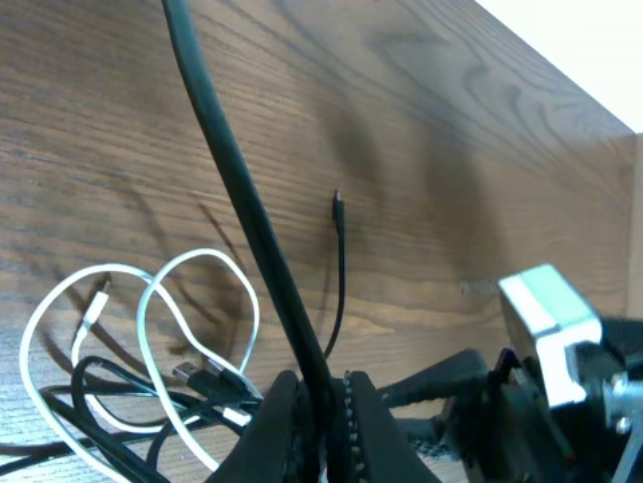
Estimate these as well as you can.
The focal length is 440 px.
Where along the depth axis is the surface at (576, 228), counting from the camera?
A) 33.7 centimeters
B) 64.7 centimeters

B

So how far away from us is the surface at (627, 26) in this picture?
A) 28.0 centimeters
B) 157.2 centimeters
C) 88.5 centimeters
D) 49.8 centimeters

D

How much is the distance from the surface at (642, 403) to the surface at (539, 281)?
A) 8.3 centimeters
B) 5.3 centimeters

B

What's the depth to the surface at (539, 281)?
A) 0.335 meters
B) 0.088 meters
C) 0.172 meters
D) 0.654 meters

C

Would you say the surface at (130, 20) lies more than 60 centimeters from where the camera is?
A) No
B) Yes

A

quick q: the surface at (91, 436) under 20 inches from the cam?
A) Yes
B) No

A

